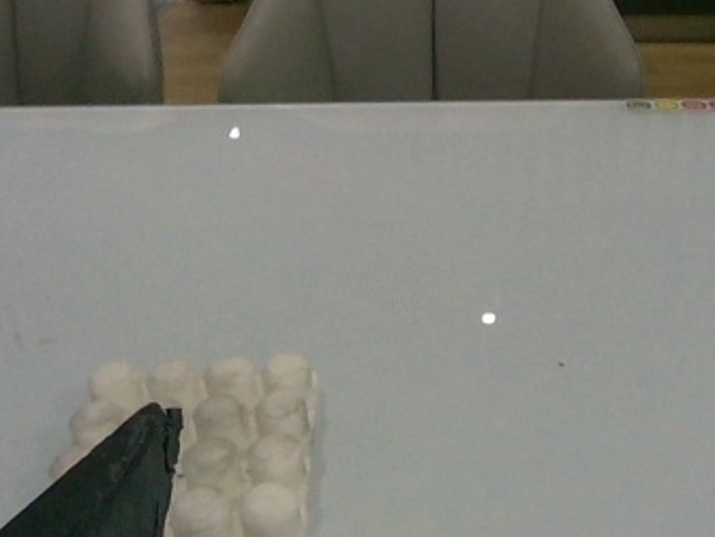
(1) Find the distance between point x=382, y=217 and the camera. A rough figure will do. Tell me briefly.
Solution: Somewhere near 684 millimeters.
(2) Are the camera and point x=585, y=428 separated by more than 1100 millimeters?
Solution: no
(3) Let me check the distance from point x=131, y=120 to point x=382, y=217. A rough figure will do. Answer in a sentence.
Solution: That's roughly 334 millimeters.
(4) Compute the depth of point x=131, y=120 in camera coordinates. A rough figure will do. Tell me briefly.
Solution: About 879 millimeters from the camera.
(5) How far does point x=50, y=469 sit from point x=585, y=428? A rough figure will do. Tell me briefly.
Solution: Around 283 millimeters, point to point.
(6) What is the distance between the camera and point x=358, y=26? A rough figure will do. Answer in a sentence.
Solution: I'd estimate 1006 millimeters.
